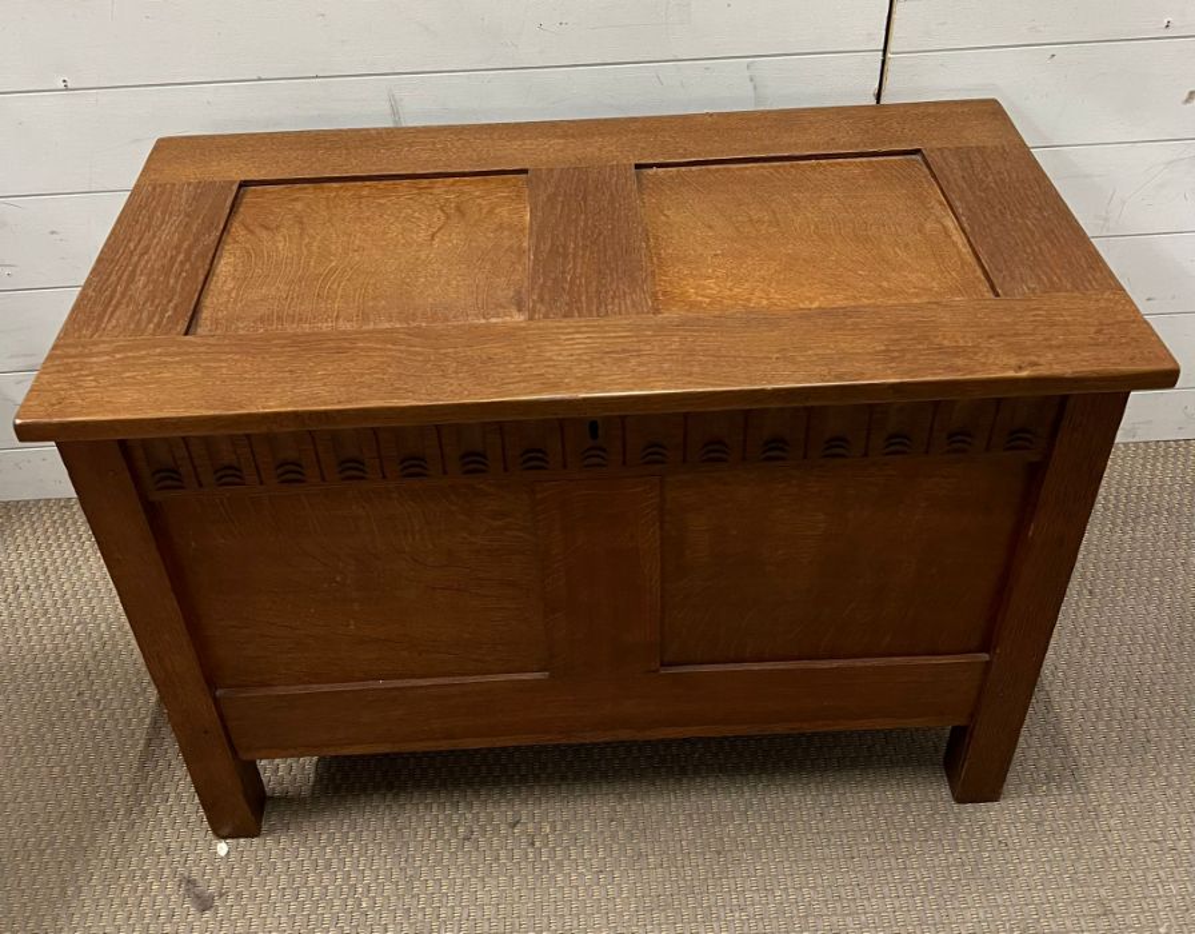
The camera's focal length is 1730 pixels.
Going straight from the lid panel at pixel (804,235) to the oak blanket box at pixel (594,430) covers twenty-eight centimetres.
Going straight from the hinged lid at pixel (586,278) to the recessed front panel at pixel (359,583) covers thirty-three centimetres.
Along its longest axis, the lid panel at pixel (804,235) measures twenty-eight centimetres.
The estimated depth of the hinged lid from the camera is one hundred forty-six centimetres.
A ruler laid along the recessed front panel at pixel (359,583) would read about thirty-one centimetres.
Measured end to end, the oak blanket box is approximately ninety-eight centimetres.
